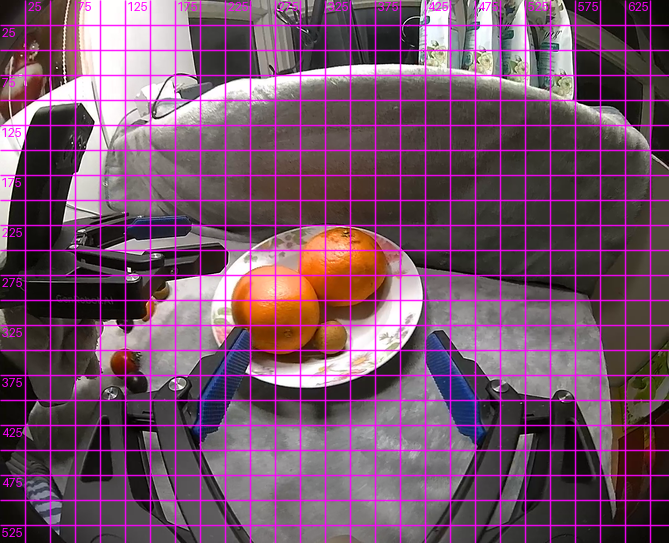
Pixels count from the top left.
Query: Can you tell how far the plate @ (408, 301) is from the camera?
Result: Approximately 0.194 meters
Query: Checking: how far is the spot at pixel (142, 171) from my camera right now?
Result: Approximately 0.337 meters
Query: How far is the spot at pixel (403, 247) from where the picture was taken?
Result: Approximately 0.253 meters
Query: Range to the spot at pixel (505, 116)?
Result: Approximately 0.141 meters
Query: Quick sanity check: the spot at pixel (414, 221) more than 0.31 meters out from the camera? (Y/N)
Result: N
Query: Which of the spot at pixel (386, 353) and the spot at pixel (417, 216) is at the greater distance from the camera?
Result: The spot at pixel (417, 216)
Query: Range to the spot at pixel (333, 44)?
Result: Approximately 0.819 meters
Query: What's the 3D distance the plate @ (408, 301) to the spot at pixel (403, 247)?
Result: Approximately 0.075 meters
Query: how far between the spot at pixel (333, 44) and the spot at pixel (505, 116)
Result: Approximately 1.093 meters
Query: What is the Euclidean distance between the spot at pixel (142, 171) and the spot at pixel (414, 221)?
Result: Approximately 0.446 meters
